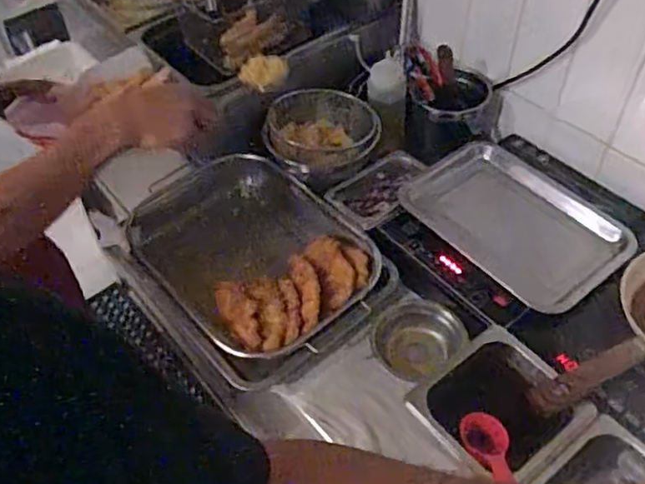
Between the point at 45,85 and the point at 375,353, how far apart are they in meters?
0.685

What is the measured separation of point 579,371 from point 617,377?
47mm

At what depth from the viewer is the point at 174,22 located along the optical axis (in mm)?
1178

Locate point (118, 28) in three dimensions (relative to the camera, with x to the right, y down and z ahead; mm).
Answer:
(-467, -488, 1428)

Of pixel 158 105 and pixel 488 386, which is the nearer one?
pixel 488 386

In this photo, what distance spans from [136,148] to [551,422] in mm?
785

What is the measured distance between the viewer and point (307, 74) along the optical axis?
1153mm

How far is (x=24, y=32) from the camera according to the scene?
199.9cm

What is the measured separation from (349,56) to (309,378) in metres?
0.592

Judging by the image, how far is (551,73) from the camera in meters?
0.985

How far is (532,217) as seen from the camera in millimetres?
959

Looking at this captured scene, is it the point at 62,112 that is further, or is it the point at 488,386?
the point at 62,112

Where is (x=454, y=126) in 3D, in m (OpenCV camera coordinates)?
(0.231, -0.203, 1.100)

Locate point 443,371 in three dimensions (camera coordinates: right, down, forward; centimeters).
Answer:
(15.8, 16.9, 82.1)

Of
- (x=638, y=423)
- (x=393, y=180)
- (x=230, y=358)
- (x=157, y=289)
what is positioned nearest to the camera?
(x=638, y=423)

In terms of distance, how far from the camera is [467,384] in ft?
2.627

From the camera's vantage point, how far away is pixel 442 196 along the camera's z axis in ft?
3.318

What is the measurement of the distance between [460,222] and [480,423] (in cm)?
32.7

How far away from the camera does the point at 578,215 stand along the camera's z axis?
957mm

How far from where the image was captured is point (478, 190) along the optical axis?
1.008 m

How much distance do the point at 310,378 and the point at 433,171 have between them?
0.403 m

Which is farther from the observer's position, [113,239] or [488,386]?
[113,239]

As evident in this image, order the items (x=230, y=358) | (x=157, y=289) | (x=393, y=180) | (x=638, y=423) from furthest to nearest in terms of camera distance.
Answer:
(x=393, y=180) → (x=157, y=289) → (x=230, y=358) → (x=638, y=423)
